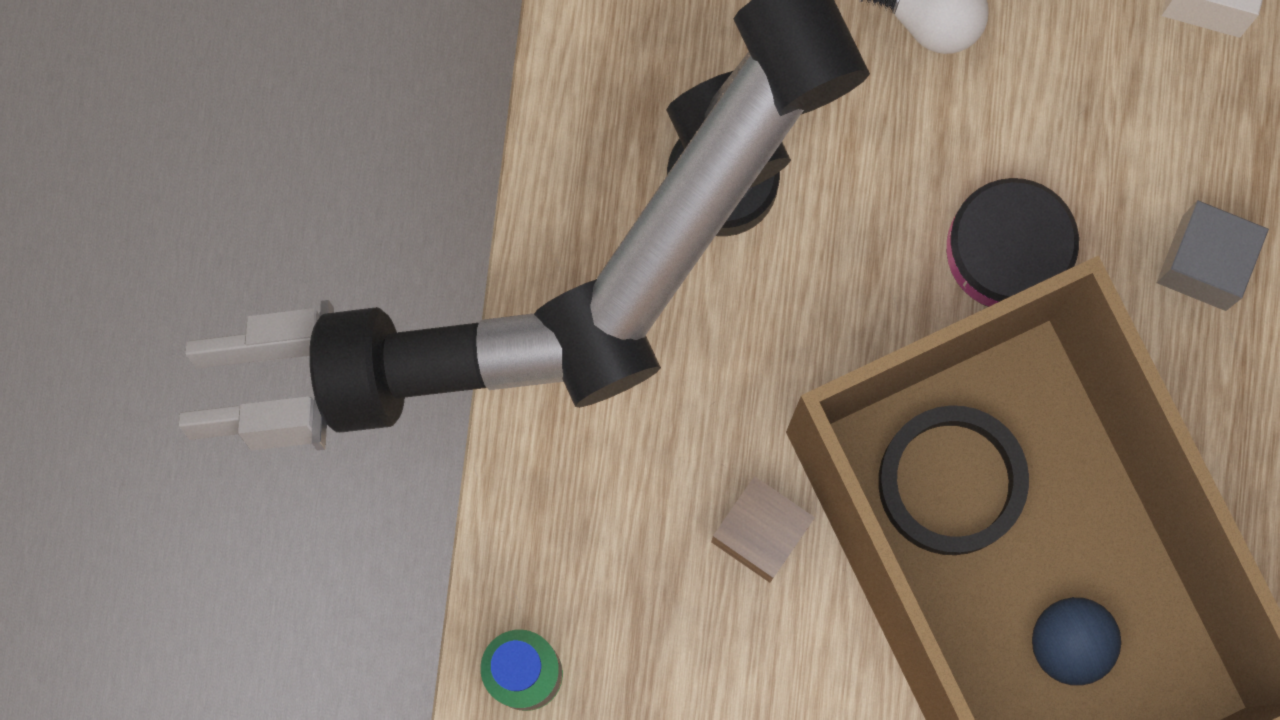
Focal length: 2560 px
Please tell me the depth of the block at (762, 529) as seen from the camera. A rough figure will do.
Answer:
1.6 m.
Please tell me the depth of the bottle at (521, 670) as seen from the camera. A rough figure will do.
Answer:
1.5 m.
Please tell me the depth of the ball at (1076, 641) as seen from the camera. A rough figure will do.
Answer:
1.6 m.
Please tell me the depth of the can at (1010, 239) as seen from the camera. A rough figure will do.
Answer:
1.7 m.
